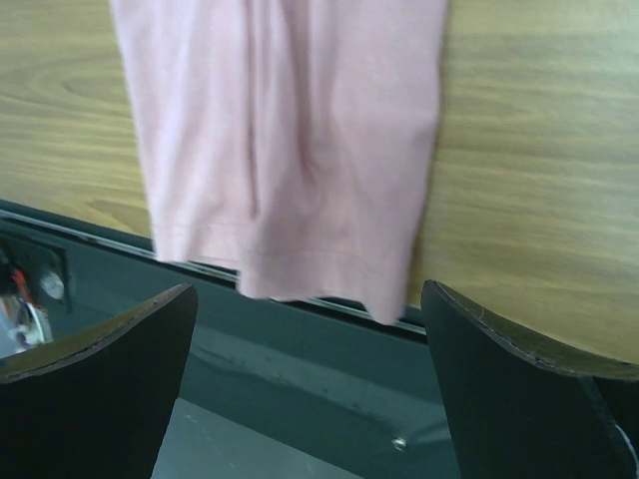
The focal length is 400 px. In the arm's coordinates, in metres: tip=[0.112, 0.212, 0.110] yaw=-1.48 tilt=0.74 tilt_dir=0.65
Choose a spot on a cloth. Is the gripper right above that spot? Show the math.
Cloth: pixel (285, 114)
Where the gripper would land: (379, 238)
Gap right in the picture ≈ -0.057 m
Gap up in the picture ≈ 0.069 m
Picture right, in the arm's axes = (cos(yaw), sin(yaw)) = (cos(-1.48), sin(-1.48)) = (0.091, -0.996)
Picture up, in the arm's axes = (-sin(yaw), cos(yaw)) = (0.996, 0.091)
Move = gap right × picture right + gap up × picture up = -0.057 × (0.091, -0.996) + 0.069 × (0.996, 0.091) = (0.064, 0.063) m
New position = tip + move = (0.112, 0.212) + (0.064, 0.063) = (0.176, 0.275) m
Distance to move = √(0.064² + 0.063²) = 0.090 m
Lined up (within 0.02 m)? 0.090 ≥ 0.02, so no
